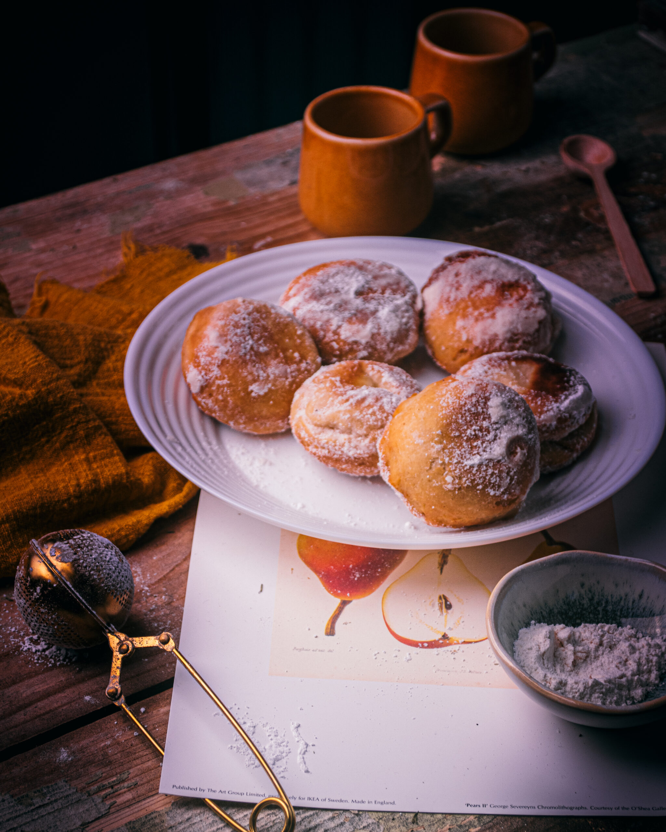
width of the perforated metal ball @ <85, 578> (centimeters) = 5
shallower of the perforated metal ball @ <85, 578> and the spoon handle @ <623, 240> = perforated metal ball
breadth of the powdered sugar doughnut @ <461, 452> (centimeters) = 8
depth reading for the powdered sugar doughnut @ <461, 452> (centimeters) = 47
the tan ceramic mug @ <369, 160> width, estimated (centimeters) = 10
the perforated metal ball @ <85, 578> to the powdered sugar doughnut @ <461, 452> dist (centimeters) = 18
